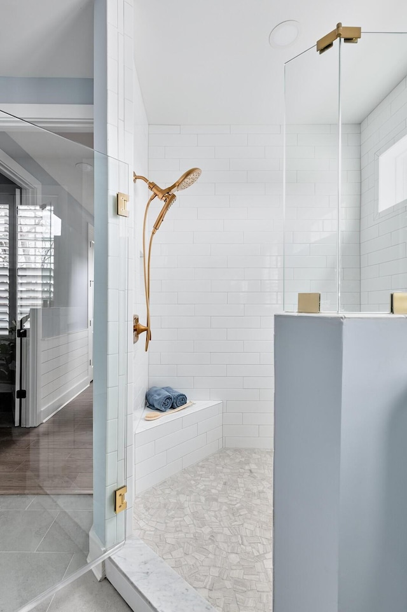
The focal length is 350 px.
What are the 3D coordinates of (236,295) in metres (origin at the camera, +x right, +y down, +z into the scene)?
(0.26, -0.08, 2.76)

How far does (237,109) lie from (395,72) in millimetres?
1859

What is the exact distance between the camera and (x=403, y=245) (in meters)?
0.84

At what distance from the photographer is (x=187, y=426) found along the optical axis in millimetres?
2361

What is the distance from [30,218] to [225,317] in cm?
180

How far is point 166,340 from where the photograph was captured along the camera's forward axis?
2744 millimetres

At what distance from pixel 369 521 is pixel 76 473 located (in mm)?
1074

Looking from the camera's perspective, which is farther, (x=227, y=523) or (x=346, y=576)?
(x=227, y=523)

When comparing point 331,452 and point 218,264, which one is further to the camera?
point 218,264

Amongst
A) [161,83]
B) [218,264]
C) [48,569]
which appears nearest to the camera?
[48,569]

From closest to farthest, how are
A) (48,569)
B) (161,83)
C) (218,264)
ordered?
(48,569), (161,83), (218,264)

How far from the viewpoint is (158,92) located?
231cm

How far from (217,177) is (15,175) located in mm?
1879

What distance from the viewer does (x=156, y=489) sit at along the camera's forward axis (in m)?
2.05

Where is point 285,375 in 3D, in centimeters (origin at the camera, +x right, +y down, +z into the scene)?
(21, 18, 90)

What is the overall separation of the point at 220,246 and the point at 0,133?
1.84 meters

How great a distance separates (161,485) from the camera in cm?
209

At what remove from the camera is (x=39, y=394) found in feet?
4.04

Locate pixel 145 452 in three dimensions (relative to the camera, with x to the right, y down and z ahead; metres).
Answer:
(-0.33, 0.84, 2.03)

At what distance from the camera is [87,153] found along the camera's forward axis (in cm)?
136

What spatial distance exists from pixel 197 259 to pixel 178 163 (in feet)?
2.49

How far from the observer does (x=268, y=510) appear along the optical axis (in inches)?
70.8

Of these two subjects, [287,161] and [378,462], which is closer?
[378,462]
